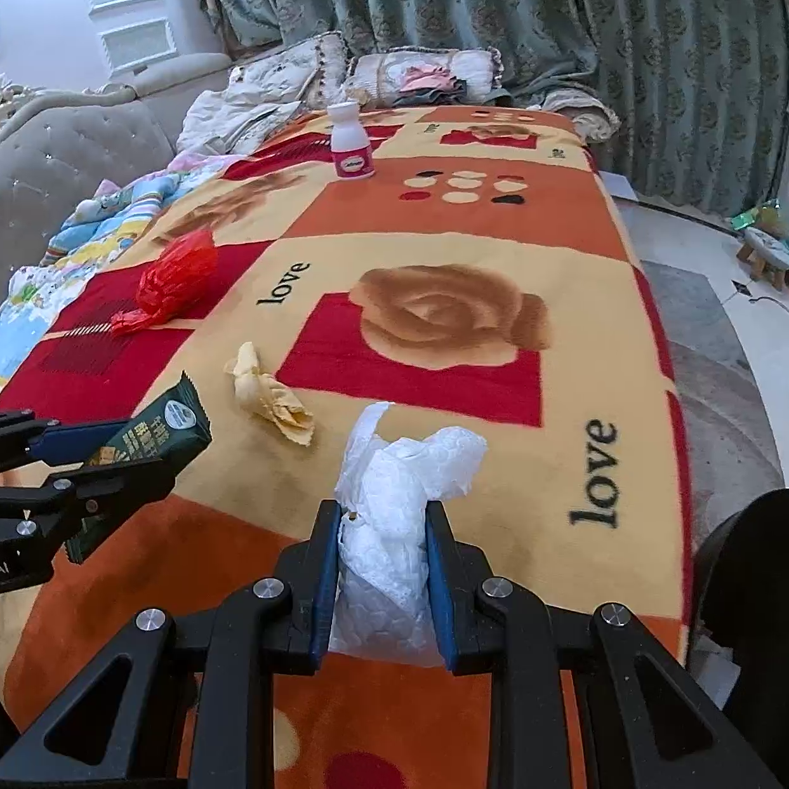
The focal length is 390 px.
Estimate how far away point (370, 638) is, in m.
0.096
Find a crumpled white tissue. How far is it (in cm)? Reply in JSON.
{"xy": [402, 477], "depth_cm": 11.0}
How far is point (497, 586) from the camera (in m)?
0.076
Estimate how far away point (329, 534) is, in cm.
9.7
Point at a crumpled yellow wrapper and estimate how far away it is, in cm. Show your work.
Pixel: (275, 401)
Edge pixels: (252, 414), (286, 386)
Size in the image = sqrt((286 - 252)^2 + (414 - 386)^2) = 44 px
Physical size: about 2.4 cm
Depth = focal length * physical size / size in the image = 390 * 2.4 / 44 = 21.3 cm
